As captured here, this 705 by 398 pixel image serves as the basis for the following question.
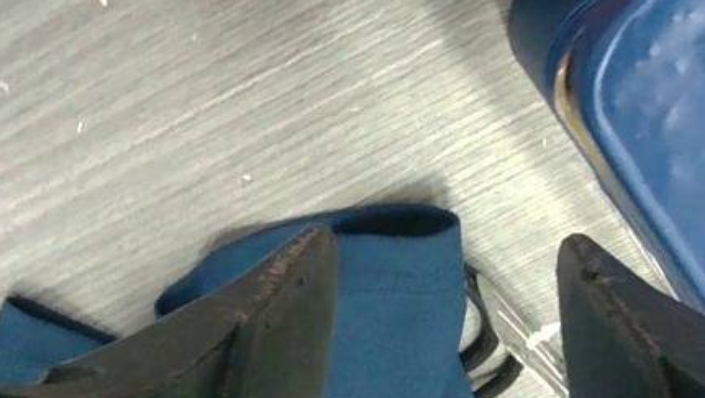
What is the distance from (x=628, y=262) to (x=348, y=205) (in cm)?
10.9

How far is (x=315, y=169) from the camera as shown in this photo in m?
0.246

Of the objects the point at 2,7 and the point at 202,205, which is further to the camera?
the point at 202,205

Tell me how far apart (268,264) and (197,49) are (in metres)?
0.122

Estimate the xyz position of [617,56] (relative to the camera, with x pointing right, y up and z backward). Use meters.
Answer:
(0.060, 0.033, -0.154)

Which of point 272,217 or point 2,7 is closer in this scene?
point 2,7

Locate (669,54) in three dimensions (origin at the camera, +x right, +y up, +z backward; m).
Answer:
(0.073, 0.033, -0.154)

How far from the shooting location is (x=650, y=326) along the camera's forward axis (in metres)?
0.089

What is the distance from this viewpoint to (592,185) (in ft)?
0.809

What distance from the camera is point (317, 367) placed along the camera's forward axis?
5.30 inches

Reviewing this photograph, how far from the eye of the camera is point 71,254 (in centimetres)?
26.2

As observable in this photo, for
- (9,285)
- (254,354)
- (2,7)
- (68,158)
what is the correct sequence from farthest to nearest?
(9,285)
(68,158)
(2,7)
(254,354)

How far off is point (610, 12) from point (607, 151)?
3.3 centimetres

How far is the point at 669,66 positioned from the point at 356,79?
105 mm

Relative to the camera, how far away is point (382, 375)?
0.254m

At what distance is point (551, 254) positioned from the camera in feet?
0.851

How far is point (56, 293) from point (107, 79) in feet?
0.277

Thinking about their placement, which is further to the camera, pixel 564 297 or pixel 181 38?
pixel 181 38

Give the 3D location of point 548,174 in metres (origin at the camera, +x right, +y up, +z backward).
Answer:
(0.070, 0.009, -0.245)

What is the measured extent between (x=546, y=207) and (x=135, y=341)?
0.605 feet

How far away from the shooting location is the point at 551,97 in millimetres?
174

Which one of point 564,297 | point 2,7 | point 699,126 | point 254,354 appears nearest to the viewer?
point 254,354

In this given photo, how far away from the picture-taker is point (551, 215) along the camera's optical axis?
252 mm
